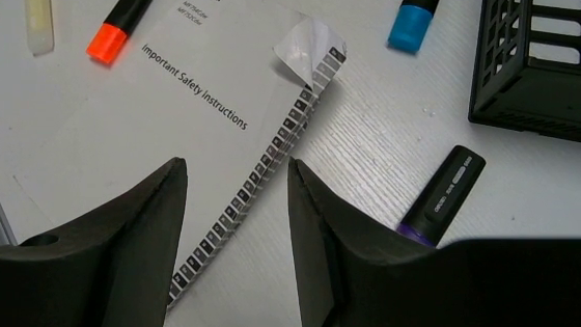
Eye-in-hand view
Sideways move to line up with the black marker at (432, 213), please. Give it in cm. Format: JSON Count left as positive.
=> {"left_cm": -12.9}
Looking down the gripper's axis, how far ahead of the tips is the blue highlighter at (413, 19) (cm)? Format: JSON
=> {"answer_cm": 19.0}
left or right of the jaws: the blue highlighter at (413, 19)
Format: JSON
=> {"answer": "right"}
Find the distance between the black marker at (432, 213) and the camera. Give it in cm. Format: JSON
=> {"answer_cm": 27.9}
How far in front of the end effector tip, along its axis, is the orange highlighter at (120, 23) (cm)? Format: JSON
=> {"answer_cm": 22.5}
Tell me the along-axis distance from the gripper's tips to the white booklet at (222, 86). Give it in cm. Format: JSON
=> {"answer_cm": 15.3}
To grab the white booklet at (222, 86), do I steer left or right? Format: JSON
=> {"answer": "left"}
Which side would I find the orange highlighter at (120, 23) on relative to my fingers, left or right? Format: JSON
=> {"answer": "left"}
